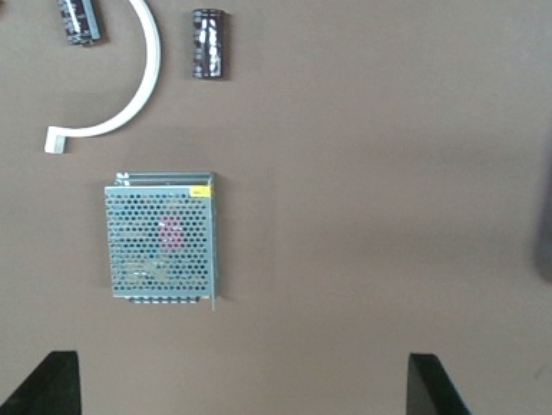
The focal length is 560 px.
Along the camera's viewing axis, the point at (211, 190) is 518 millimeters out.
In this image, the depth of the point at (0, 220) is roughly 563 millimeters.
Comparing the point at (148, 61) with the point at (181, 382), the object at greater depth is the point at (181, 382).
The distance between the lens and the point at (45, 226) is 564 millimeters.
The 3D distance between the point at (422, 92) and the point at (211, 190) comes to 221 millimeters.
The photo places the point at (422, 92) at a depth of 527 millimeters.
